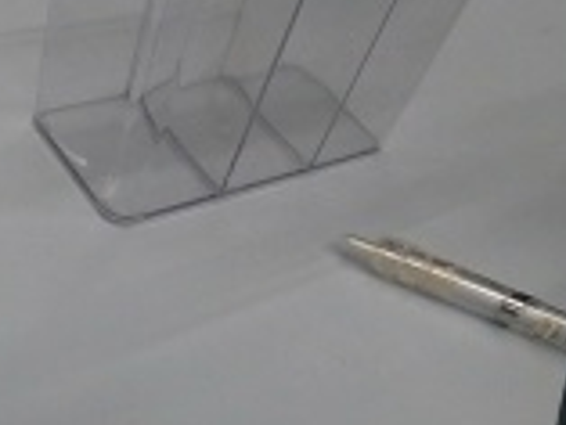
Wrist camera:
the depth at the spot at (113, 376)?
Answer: 7.9 in
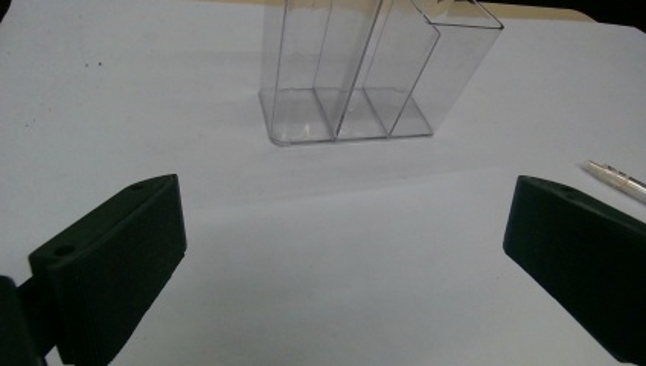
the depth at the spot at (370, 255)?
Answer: 7.1 in
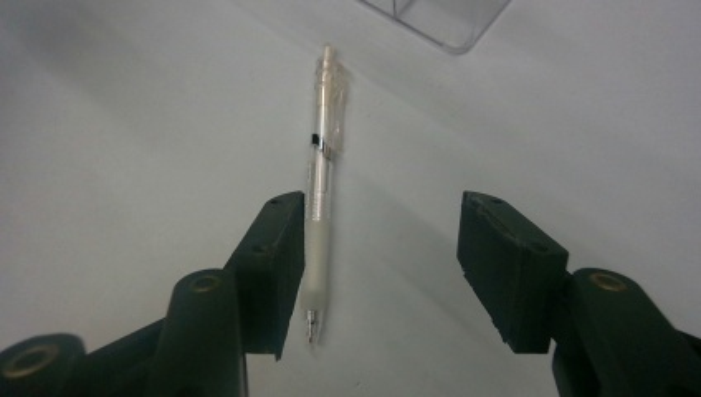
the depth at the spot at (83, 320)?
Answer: 7.2 in
